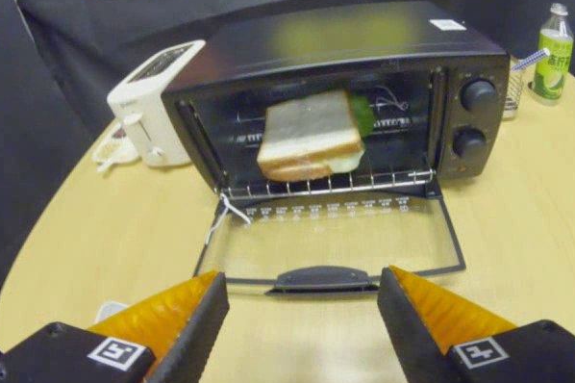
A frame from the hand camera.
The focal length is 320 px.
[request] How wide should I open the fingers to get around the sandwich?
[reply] 0.098 metres
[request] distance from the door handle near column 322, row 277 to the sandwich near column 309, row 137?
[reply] 0.151 metres
